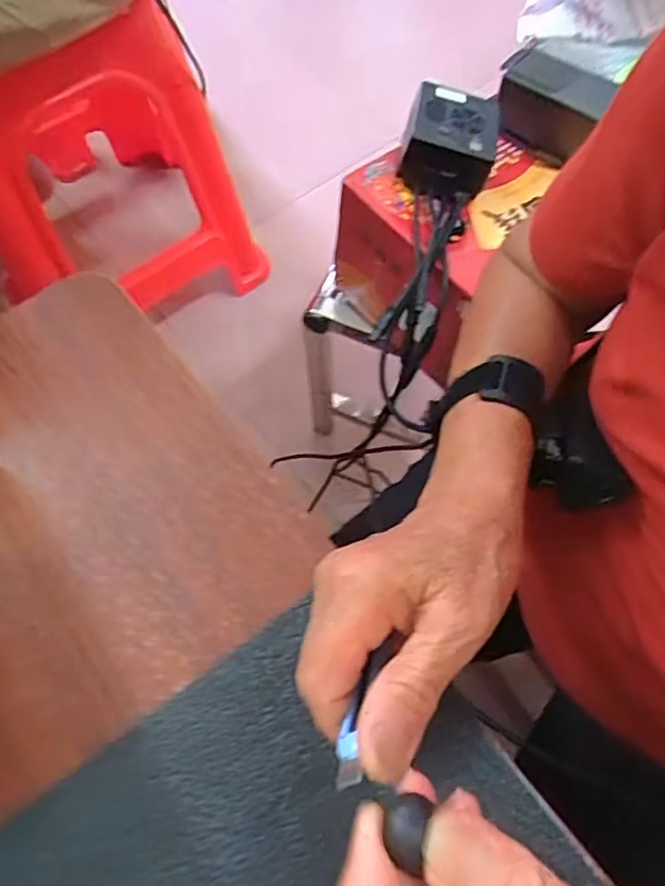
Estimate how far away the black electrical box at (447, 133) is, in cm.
51.9
